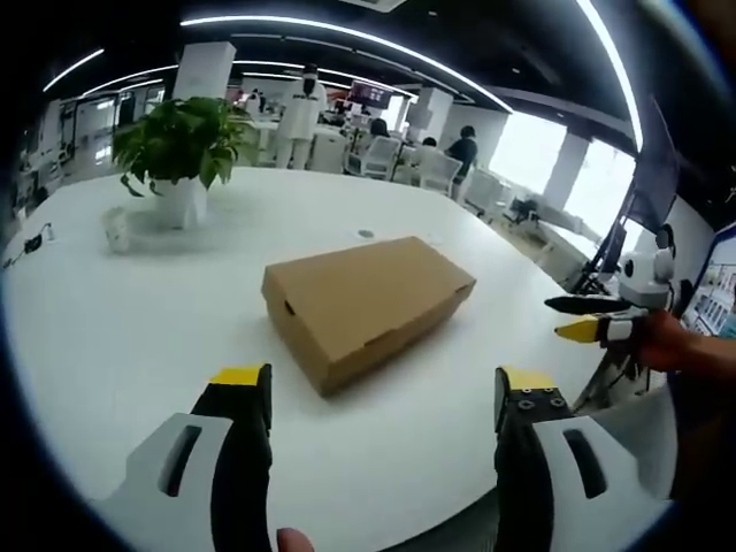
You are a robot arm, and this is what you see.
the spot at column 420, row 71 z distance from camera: 4.5 m.
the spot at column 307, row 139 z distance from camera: 2.5 m.
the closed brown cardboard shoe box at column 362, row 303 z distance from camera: 0.3 m.
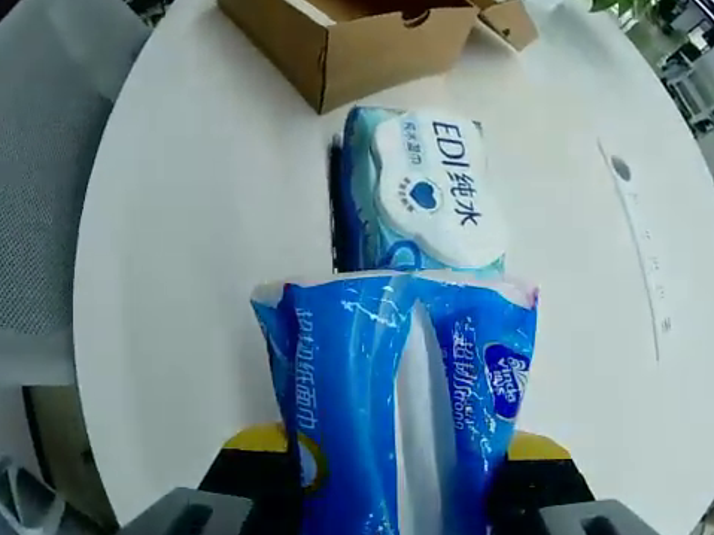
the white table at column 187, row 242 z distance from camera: 0.2 m.
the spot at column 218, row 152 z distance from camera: 0.2 m.
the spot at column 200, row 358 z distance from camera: 0.2 m.
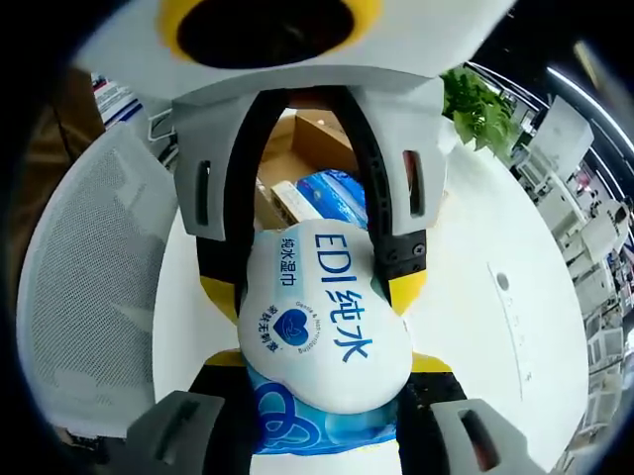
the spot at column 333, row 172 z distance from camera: 0.3 m.
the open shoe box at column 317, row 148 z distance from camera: 0.3 m.
